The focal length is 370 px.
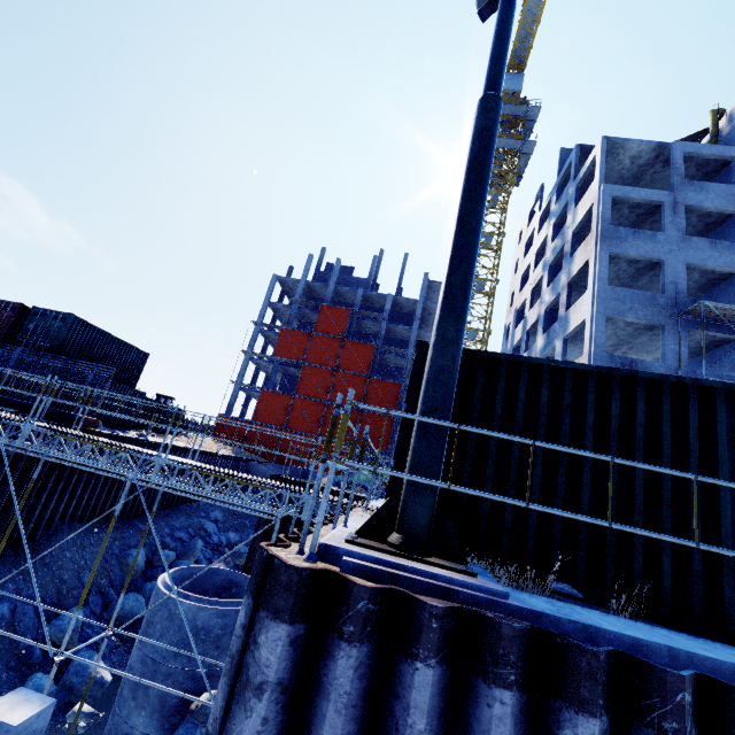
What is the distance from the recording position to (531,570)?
392 centimetres

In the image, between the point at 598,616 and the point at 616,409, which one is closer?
the point at 598,616

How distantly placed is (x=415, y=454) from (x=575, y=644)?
174cm

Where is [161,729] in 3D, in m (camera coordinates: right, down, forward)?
(-5.29, 9.30, 9.43)

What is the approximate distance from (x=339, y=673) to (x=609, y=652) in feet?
5.82

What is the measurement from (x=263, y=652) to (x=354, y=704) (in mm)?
673

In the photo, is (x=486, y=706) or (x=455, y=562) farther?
(x=455, y=562)

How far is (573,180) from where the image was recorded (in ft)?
89.8

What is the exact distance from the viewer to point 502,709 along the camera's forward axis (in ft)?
7.48

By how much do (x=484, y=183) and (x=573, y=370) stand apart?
251 centimetres

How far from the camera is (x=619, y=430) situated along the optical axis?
4191 millimetres

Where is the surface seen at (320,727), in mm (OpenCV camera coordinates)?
(-295, 2287, 2334)

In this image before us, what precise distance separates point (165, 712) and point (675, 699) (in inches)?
485

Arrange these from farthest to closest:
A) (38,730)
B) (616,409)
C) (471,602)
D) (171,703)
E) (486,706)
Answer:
(171,703)
(38,730)
(616,409)
(471,602)
(486,706)

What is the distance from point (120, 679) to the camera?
466 inches

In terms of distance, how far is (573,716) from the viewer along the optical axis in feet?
7.43

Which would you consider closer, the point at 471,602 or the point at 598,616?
the point at 471,602

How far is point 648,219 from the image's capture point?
23578mm

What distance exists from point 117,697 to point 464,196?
1493 cm

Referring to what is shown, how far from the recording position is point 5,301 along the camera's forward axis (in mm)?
19516

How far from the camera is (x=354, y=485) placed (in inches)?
200

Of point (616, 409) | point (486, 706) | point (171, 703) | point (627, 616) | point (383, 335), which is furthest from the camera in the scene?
point (383, 335)

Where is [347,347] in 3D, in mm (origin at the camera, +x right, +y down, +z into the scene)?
(-2396, -2396, 43812)
